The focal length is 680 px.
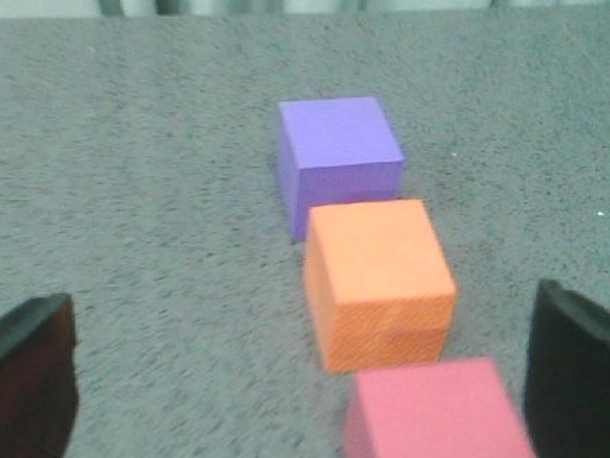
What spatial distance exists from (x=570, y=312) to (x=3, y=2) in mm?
574

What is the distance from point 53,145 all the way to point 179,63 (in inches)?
5.01

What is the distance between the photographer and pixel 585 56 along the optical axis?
578 mm

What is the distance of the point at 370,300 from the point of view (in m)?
0.309

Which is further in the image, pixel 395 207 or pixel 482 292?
pixel 482 292

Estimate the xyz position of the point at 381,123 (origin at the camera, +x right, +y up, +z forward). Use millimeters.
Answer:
(45, 62, 398)

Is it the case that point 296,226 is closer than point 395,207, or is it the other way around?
point 395,207

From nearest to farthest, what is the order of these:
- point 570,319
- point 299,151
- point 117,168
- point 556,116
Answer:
point 570,319, point 299,151, point 117,168, point 556,116

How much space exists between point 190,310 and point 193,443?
74mm

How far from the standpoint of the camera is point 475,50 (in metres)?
0.574

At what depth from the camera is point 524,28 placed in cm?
60.5

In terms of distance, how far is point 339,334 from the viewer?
0.326 meters

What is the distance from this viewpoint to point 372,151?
1.246 feet

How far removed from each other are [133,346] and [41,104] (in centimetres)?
22.3

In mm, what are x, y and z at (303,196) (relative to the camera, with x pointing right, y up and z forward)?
(-1, 18, 384)

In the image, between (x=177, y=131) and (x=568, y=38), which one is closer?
(x=177, y=131)

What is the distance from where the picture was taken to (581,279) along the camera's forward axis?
1.331ft

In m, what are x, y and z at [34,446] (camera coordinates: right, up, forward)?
(-0.034, -0.027, 0.089)

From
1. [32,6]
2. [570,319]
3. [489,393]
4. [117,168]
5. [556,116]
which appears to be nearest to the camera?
[570,319]

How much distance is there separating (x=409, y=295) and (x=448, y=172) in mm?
174

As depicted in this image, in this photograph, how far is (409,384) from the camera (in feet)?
0.928

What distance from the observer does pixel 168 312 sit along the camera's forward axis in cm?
37.0

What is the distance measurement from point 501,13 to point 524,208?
0.258m
